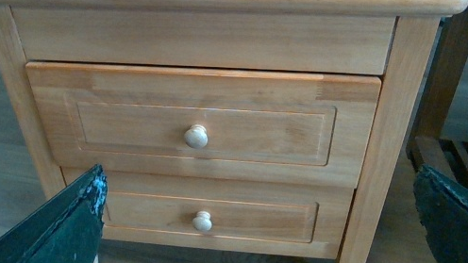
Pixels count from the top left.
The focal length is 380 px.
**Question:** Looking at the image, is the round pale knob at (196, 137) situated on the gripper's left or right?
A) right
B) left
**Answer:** B

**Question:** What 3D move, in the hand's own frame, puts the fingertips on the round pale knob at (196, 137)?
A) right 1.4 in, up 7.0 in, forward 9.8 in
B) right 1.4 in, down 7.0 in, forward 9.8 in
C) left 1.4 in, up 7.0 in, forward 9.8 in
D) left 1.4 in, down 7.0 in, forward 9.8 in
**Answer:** D

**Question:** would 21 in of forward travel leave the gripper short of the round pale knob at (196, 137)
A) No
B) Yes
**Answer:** A

